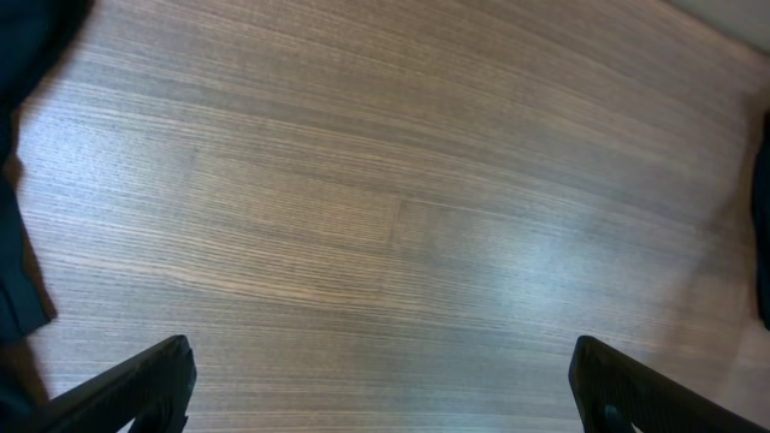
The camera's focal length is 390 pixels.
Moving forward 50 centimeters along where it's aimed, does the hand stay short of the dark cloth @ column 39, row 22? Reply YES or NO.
NO
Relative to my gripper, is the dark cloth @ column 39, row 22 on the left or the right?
left
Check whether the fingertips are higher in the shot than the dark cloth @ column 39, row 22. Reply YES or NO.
NO
